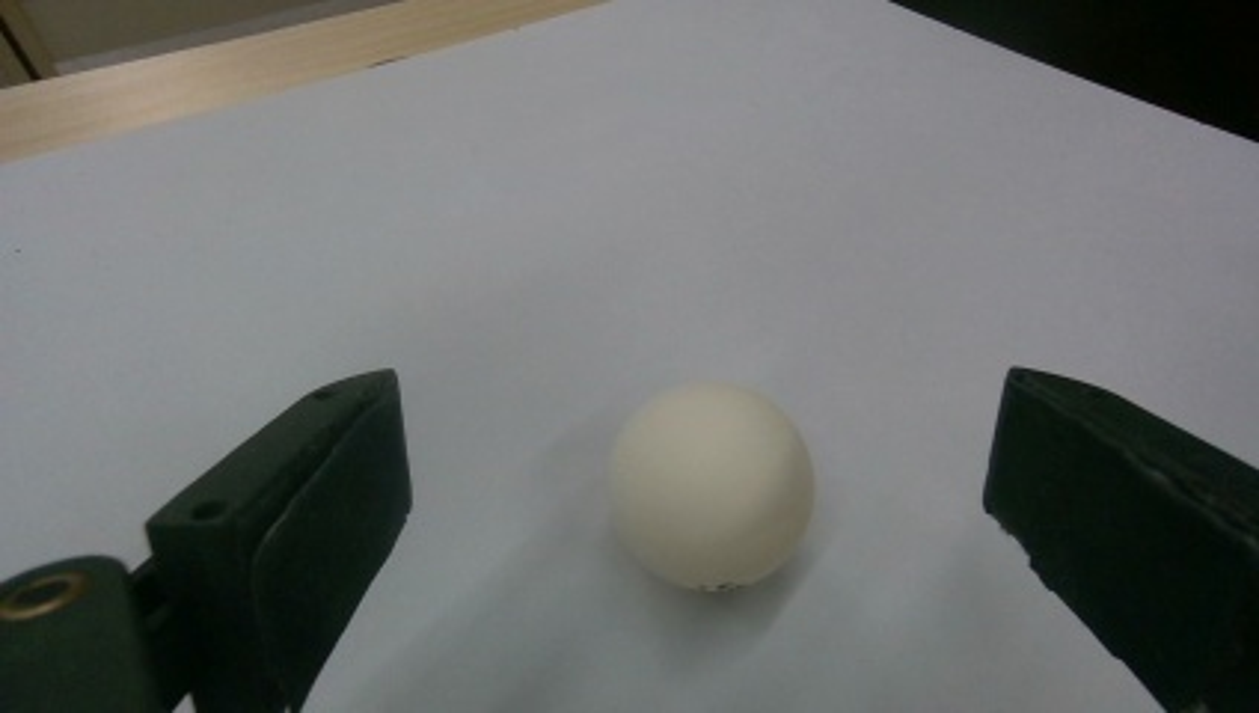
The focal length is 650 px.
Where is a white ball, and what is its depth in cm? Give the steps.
Pixel: (711, 456)
Endpoints: (712, 384), (712, 589)
Apparent size = 589 − 384 = 205 px
True size ≈ 3.7 cm
Distance = focal length × true size ÷ apparent size = 650 × 3.7 ÷ 205 = 11.7 cm
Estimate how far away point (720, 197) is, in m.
0.23
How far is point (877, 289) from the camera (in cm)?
20.1
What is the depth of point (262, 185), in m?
0.21
